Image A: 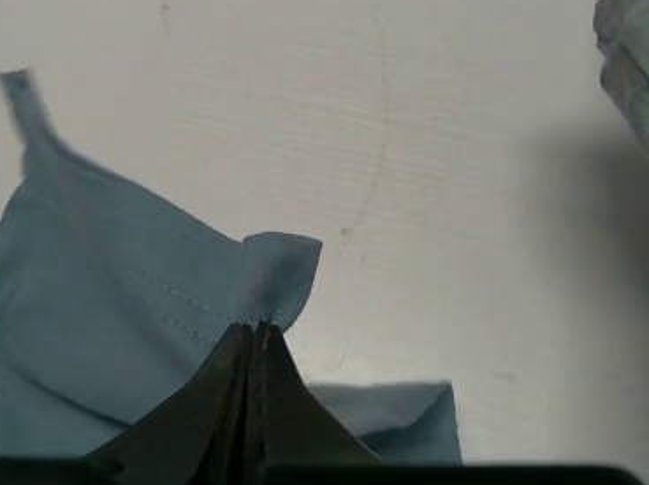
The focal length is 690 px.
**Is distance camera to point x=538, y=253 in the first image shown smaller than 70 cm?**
Yes.

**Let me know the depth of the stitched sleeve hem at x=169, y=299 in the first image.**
~31.0 cm.

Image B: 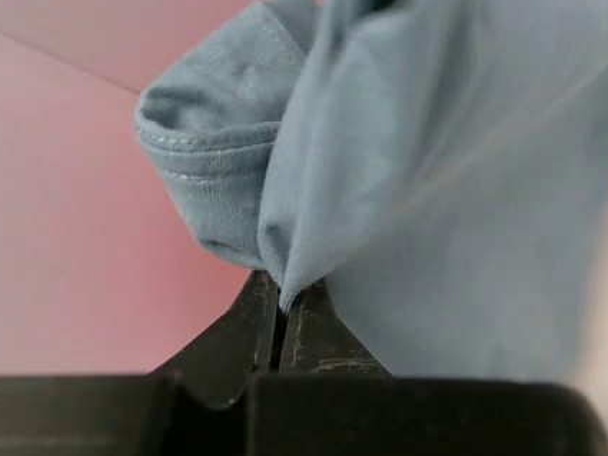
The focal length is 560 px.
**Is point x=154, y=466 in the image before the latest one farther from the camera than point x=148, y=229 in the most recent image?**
No.

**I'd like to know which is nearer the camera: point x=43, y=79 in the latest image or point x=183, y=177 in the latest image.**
Point x=183, y=177 in the latest image.

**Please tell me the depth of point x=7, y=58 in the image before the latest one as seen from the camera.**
~36.8 cm.

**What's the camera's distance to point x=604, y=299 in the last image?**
~35.4 cm.

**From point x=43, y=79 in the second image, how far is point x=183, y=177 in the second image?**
~31.5 cm.

